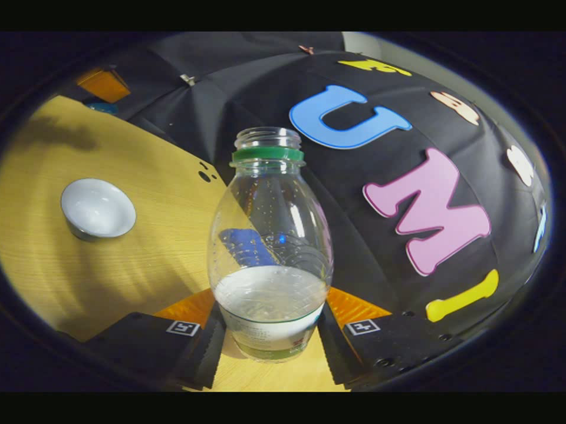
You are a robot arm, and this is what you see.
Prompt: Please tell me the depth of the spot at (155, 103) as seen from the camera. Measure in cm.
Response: It's about 39.8 centimetres away.

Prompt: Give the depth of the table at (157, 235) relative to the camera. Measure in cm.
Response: 19.9 centimetres or so.

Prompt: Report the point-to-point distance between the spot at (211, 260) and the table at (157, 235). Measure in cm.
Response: About 17.3 centimetres apart.

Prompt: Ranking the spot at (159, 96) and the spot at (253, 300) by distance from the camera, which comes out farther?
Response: The spot at (159, 96) lies farther out.

